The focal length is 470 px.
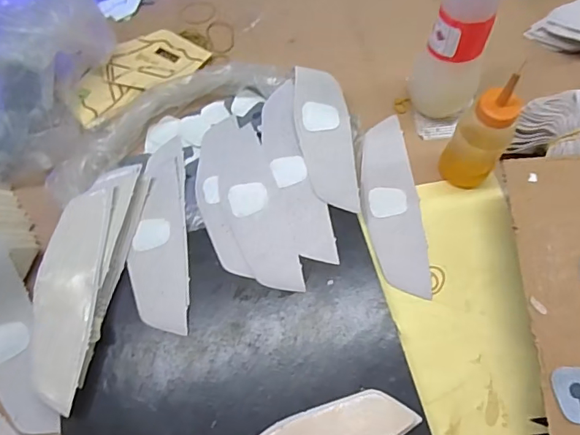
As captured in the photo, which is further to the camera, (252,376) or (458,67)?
(458,67)

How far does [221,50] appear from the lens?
59.1 centimetres

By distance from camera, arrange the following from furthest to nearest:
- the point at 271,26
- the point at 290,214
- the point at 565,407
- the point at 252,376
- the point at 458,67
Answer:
the point at 271,26, the point at 458,67, the point at 290,214, the point at 252,376, the point at 565,407

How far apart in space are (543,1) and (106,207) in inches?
22.69

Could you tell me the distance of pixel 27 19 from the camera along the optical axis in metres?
0.47

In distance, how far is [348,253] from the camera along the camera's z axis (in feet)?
1.45

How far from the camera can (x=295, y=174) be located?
465 millimetres

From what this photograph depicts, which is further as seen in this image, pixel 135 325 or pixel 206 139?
pixel 206 139

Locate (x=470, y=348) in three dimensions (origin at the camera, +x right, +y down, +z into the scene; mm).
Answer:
(163, 119, 423)

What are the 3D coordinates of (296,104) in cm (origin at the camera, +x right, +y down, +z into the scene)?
(0.7, -11.8, 48.6)

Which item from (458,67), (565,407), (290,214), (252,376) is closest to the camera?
(565,407)

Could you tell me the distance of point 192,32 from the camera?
1.966 ft

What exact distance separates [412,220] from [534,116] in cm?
16.1

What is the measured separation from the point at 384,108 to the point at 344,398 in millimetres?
318

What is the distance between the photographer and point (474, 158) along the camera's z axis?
44.0cm

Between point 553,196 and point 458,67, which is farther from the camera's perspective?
point 458,67

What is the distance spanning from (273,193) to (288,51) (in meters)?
0.22

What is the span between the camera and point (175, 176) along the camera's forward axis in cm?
49.8

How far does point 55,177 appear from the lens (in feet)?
1.56

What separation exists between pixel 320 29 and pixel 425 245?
0.31 metres

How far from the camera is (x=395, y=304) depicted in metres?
0.44

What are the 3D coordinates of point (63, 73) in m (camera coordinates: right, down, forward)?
(-0.265, -0.168, 0.547)

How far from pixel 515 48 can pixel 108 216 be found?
0.50 m
